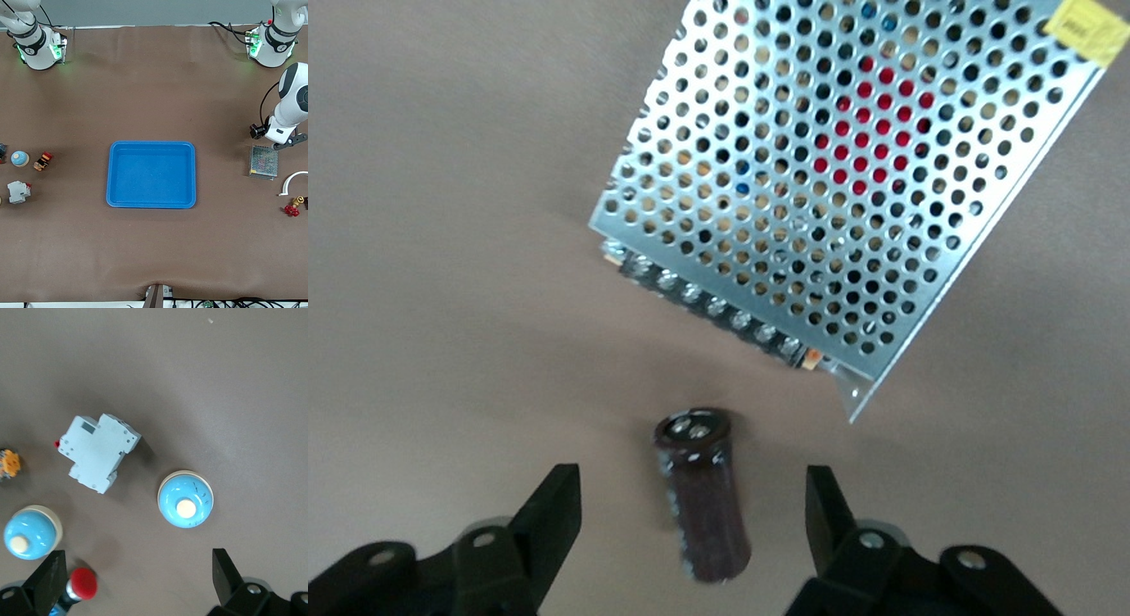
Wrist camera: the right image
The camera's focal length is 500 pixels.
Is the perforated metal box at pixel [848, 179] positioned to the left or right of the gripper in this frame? Right
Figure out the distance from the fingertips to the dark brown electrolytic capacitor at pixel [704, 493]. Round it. 2 centimeters
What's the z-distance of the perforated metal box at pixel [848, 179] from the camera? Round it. 14 centimeters
